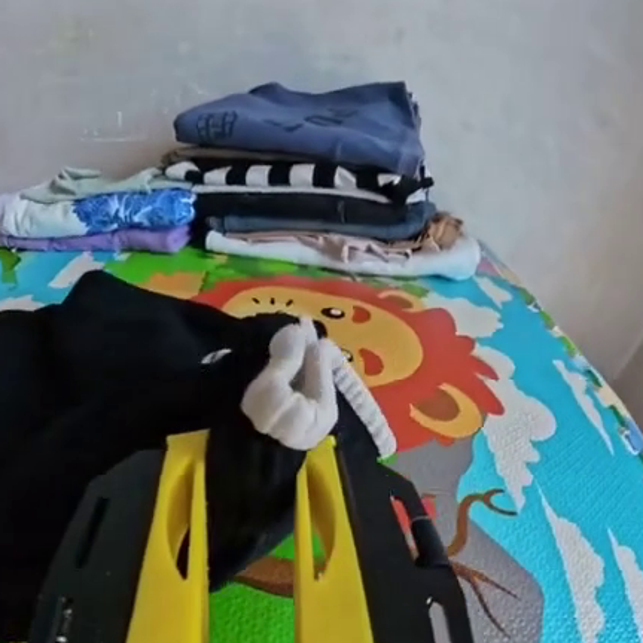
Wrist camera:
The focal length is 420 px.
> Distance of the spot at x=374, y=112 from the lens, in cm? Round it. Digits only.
91
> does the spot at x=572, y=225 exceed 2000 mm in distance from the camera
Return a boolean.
False
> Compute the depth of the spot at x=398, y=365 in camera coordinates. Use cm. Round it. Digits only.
60
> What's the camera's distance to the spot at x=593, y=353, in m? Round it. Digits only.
1.72
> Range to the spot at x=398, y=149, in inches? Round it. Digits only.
30
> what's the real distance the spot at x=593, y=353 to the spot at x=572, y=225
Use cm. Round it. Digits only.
65
